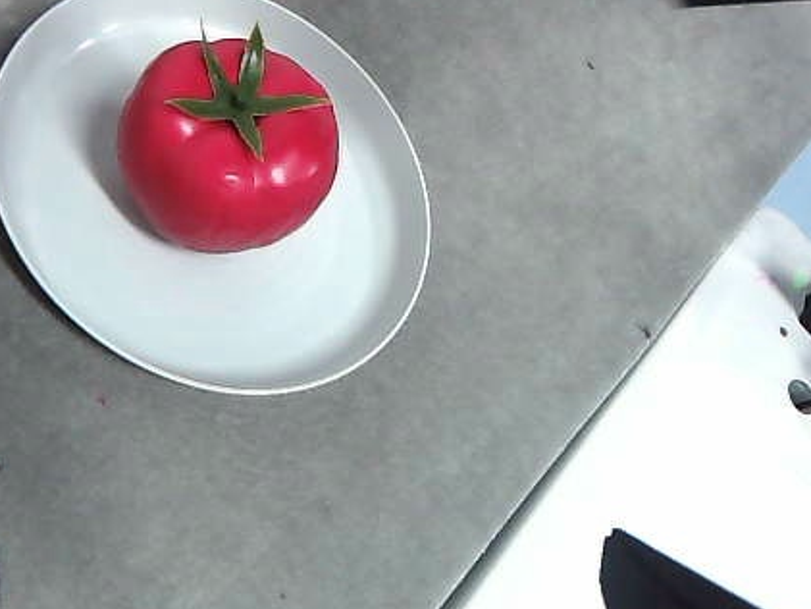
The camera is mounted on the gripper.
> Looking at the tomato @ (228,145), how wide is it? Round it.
3 in
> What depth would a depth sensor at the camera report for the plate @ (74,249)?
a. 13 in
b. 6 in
a
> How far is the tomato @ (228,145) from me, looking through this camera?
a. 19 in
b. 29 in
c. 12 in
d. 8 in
c
